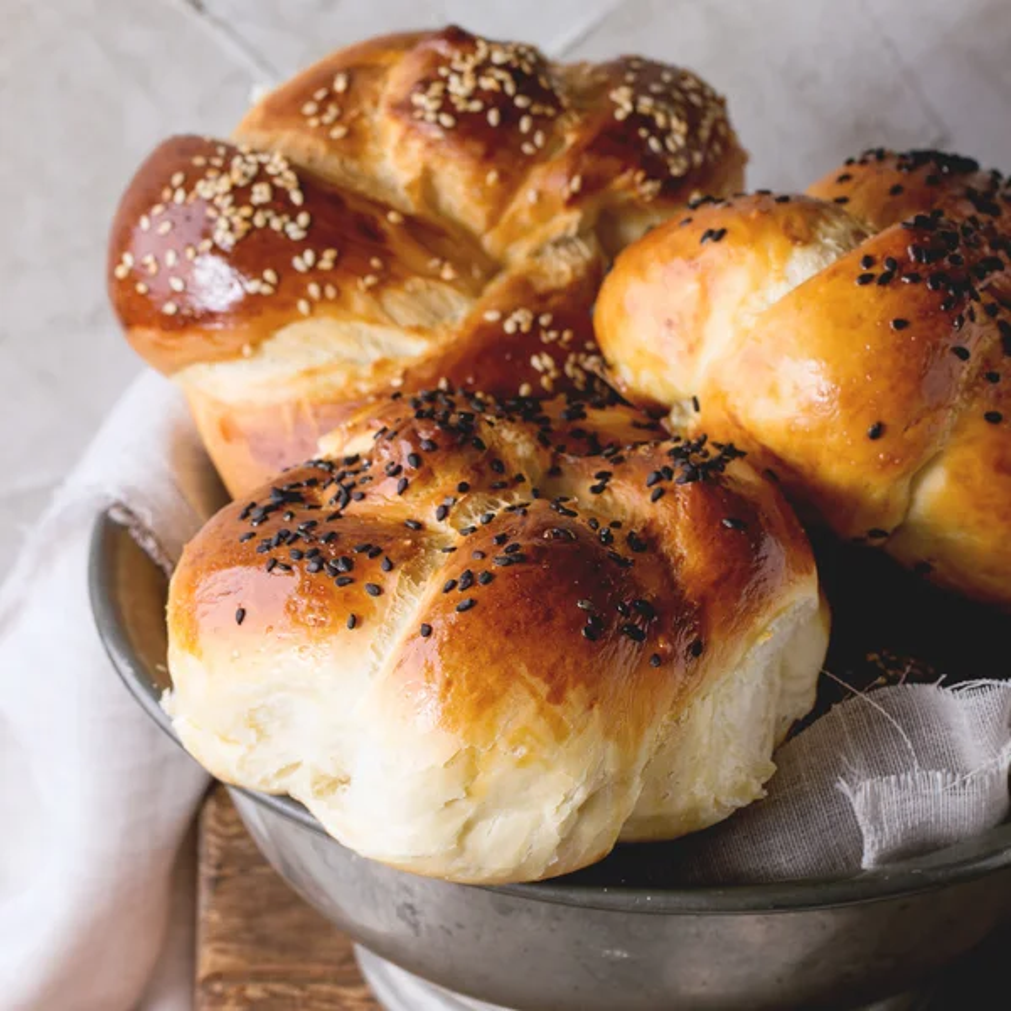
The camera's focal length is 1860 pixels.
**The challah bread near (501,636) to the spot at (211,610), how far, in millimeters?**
57

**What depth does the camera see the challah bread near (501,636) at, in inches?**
12.2

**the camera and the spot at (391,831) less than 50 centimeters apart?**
Yes

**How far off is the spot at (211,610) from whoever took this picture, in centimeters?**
33.4

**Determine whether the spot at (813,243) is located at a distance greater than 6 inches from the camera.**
Yes

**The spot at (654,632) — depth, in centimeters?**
32.3

